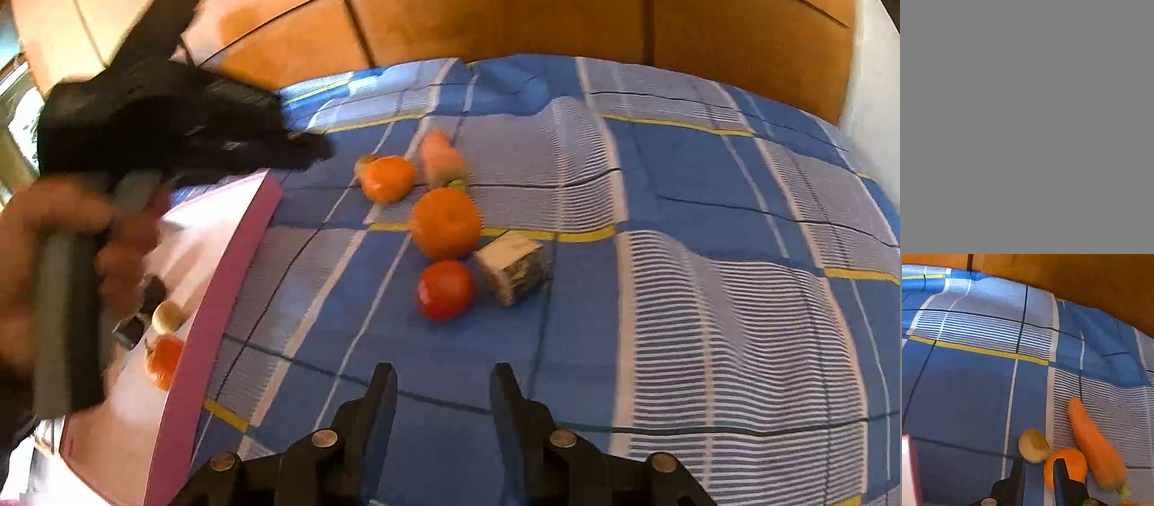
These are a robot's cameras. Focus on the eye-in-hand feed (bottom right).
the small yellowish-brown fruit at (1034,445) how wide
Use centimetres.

approximately 2.4 centimetres

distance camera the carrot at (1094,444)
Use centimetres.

approximately 17.7 centimetres

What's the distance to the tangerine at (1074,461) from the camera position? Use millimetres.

approximately 156 millimetres

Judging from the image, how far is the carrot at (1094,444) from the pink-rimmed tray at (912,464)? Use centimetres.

approximately 14.9 centimetres

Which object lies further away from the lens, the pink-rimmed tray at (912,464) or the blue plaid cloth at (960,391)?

the blue plaid cloth

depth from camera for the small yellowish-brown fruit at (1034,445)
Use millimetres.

approximately 160 millimetres

